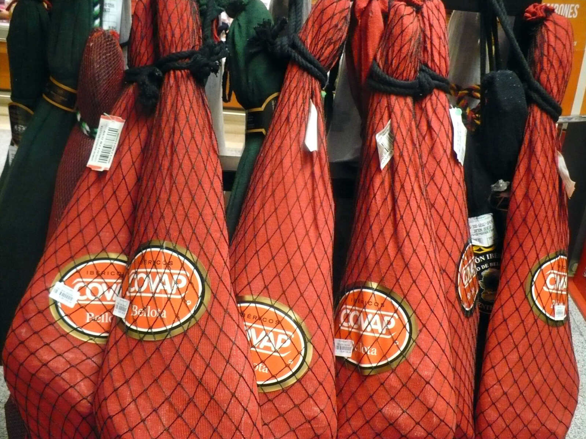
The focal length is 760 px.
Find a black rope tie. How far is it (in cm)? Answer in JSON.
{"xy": [176, 62], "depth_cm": 113.4}
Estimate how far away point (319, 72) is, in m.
1.172
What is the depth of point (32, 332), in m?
1.083
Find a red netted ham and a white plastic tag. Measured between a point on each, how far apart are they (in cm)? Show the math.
Red netted ham: at (89, 112), depth ≈ 120.6 cm
White plastic tag: at (458, 134), depth ≈ 123.3 cm
Difference across the image ≈ 59.0 cm
Depth difference = 123.3 − 120.6 = 2.7 cm
Total distance = √(difference across the image² + depth difference²) = √(59.0² + 2.7²) = 59.1 cm
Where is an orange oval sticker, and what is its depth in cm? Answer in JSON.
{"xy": [275, 342], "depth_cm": 107.9}
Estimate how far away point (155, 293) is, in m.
1.059
